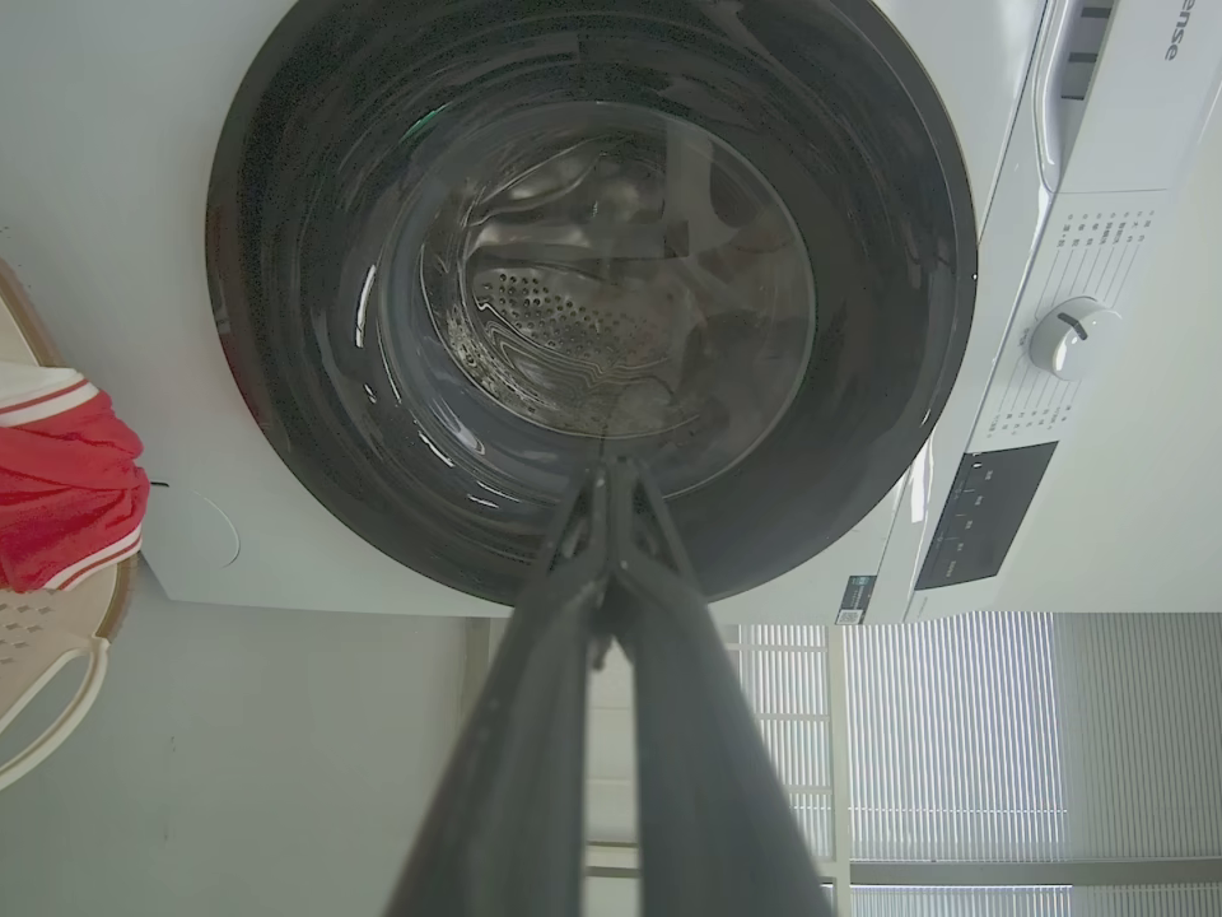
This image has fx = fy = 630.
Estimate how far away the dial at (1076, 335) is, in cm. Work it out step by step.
Real span ≈ 5.6 cm
Opposite edges: (1047, 371), (1102, 304)
Span in pixels = √((1102 - 1047)² + (371 - 304)²) = 87 px
Distance = focal length × real span / span in pixels = 630 × 5.6 / 87 = 40.6 cm
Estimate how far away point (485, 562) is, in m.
0.529
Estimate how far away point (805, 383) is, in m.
0.455
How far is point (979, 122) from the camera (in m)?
0.361
